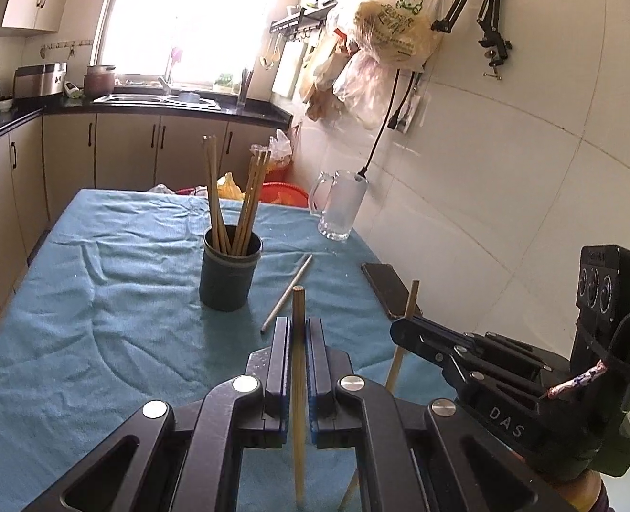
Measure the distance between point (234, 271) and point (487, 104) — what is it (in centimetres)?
62.1

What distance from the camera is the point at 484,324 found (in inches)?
21.24

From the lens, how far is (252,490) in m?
0.215

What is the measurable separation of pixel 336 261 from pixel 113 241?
445mm

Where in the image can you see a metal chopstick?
(287, 292)

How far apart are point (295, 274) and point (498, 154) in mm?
491

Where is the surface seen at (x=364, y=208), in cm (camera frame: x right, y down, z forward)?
(16.0, -15.4, 93.3)

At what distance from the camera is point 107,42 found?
123.0 centimetres

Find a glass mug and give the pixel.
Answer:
(342,206)

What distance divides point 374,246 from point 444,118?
0.432 meters

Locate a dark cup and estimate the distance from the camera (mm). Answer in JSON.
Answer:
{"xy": [229, 273], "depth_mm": 369}

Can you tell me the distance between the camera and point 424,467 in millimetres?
55

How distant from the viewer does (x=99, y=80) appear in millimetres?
1178

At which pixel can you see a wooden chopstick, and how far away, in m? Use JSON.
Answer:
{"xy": [299, 389], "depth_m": 0.124}

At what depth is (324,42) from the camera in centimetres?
103.7

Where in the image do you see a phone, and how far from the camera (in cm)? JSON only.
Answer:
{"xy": [389, 290], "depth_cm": 57.9}

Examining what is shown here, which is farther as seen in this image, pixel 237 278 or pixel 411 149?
pixel 411 149

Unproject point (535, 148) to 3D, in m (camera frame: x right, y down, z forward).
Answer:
(0.431, -0.202, 0.422)

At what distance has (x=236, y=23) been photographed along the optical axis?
59.99 inches

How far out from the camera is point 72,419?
0.189 m

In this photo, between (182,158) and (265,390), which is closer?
(265,390)

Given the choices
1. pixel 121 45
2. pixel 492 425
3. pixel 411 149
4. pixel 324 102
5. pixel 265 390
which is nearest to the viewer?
pixel 265 390
